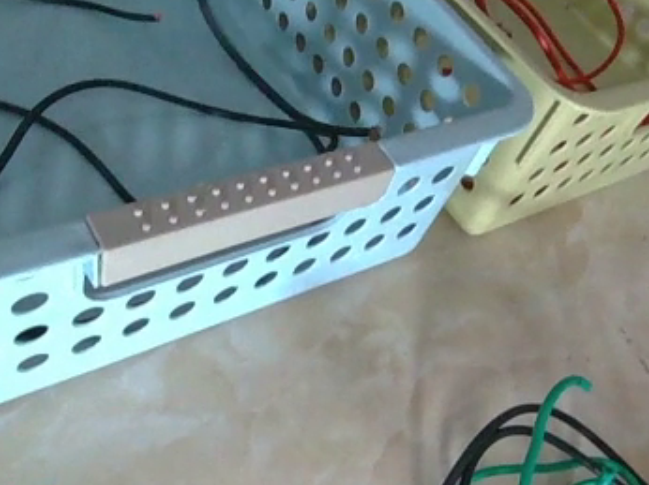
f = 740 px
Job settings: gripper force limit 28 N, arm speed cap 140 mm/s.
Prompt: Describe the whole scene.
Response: A light blue perforated basket with a greyish-brown handle grip holds some black cords, and a yellowish basket beside it has red cords in it. Both sit on a beige, marbled surface. A loose bundle of black and green cords lies in the lower right corner.

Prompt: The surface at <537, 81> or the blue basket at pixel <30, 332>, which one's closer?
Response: The blue basket at pixel <30, 332>.

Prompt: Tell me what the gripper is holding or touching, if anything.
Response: No gripper is visible.

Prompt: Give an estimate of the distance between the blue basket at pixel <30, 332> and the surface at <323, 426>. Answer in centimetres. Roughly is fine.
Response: Roughly 10 cm.

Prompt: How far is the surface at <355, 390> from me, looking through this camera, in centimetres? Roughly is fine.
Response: Roughly 25 cm.

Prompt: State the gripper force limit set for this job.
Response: The gripper force limit is 28 N.

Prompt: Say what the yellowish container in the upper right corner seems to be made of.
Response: It seems to be made of plastic.

